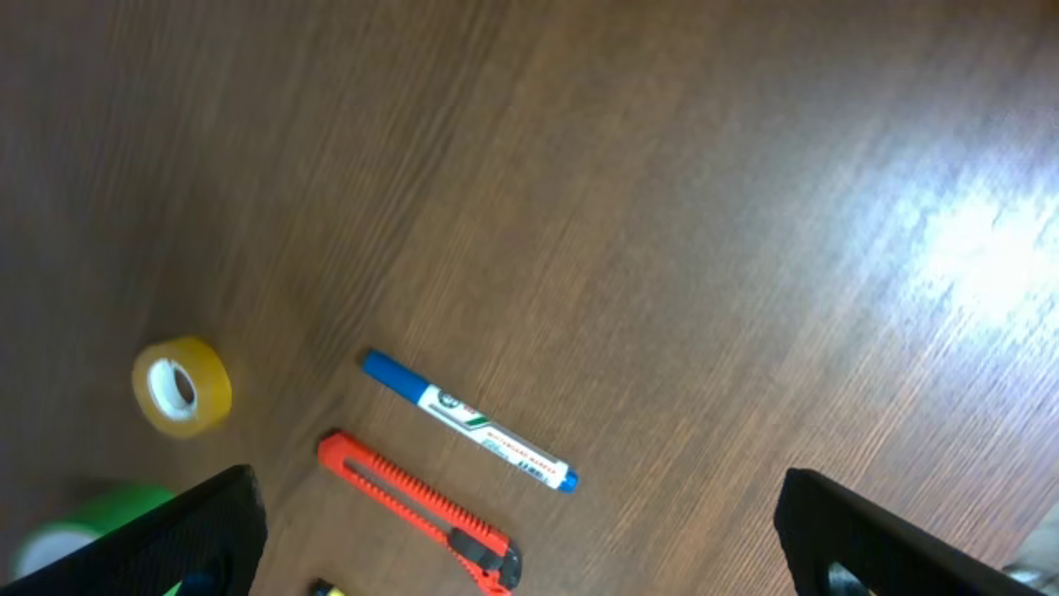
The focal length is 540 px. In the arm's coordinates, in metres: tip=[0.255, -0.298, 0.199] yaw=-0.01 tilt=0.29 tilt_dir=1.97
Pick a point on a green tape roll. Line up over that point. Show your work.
Green tape roll: at (108, 512)
Spot straight below the gripper: (570, 298)
Gap right in the picture: about -0.281 m
Gap up in the picture: about -0.136 m
Picture right, in the arm's axes = (cos(yaw), sin(yaw)) = (cos(-0.01), sin(-0.01)) = (1.000, -0.010)
Picture up, in the arm's axes = (-sin(yaw), cos(yaw)) = (0.010, 1.000)
Move = gap right * picture right + gap up * picture up = -0.281 * (1.000, -0.010) + (-0.136) * (0.010, 1.000) = (-0.282, -0.133) m
Target = tip + move = (0.255, -0.298) + (-0.282, -0.133) = (-0.027, -0.431) m
Distance to move = sqrt((-0.282)^2 + (-0.133)^2) = 0.312 m
Lined up to begin with (within 0.02 m)? 0.312 >= 0.02, so no
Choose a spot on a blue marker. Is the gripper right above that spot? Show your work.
Blue marker: at (442, 406)
Spot straight below the gripper: (570, 298)
Gap right in the picture: about -0.071 m
Gap up in the picture: about -0.062 m
Picture right, in the arm's axes = (cos(yaw), sin(yaw)) = (cos(-0.01), sin(-0.01)) = (1.000, -0.010)
Picture up, in the arm's axes = (-sin(yaw), cos(yaw)) = (0.010, 1.000)
Move = gap right * picture right + gap up * picture up = -0.071 * (1.000, -0.010) + (-0.062) * (0.010, 1.000) = (-0.072, -0.061) m
Target = tip + move = (0.255, -0.298) + (-0.072, -0.061) = (0.183, -0.359) m
Distance to move = sqrt((-0.072)^2 + (-0.061)^2) = 0.094 m
Lined up (within 0.02 m)? 0.094 >= 0.02, so no
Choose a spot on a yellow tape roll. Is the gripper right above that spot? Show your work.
Yellow tape roll: at (182, 386)
Spot straight below the gripper: (570, 298)
Gap right in the picture: about -0.242 m
Gap up in the picture: about -0.061 m
Picture right, in the arm's axes = (cos(yaw), sin(yaw)) = (cos(-0.01), sin(-0.01)) = (1.000, -0.010)
Picture up, in the arm's axes = (-sin(yaw), cos(yaw)) = (0.010, 1.000)
Move = gap right * picture right + gap up * picture up = -0.242 * (1.000, -0.010) + (-0.061) * (0.010, 1.000) = (-0.243, -0.059) m
Target = tip + move = (0.255, -0.298) + (-0.243, -0.059) = (0.012, -0.357) m
Distance to move = sqrt((-0.243)^2 + (-0.059)^2) = 0.250 m
Lined up (within 0.02 m)? 0.250 >= 0.02, so no
